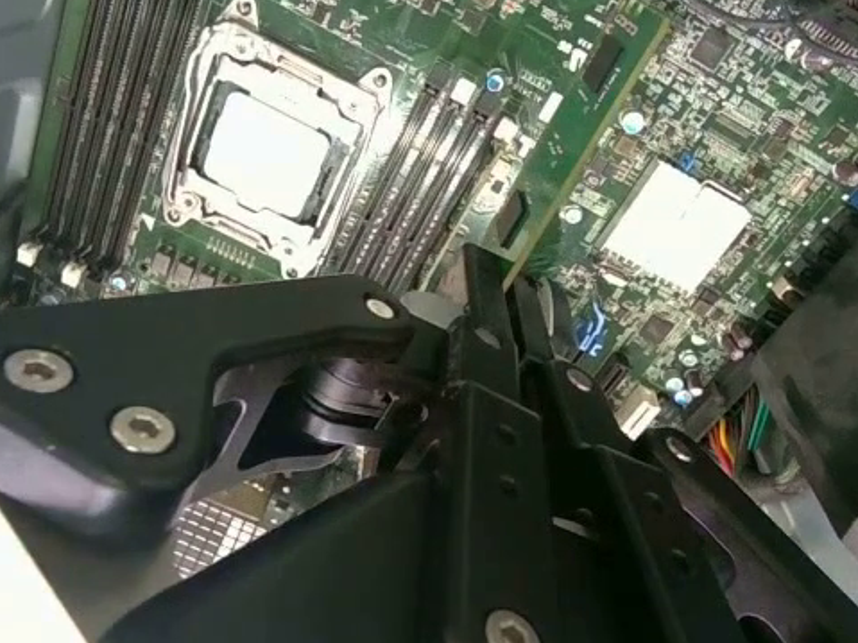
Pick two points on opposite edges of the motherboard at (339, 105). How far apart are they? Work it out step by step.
True size ≈ 31.4 cm
Opposite edges: (59, 44), (836, 214)
Apparent size = √((836 - 59)² + (214 - 44)²) = 795 px
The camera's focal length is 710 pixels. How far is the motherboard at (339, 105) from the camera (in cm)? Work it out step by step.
Depth = focal length · true size / apparent size = 710 · 31.4 / 795 = 28.0 cm
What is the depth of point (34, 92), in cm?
28.0
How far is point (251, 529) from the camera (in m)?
0.34
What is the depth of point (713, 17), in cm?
25.0
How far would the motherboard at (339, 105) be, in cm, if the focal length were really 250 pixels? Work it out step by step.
Depth = focal length · true size / apparent size = 250 · 31.4 / 795 = 9.9 cm
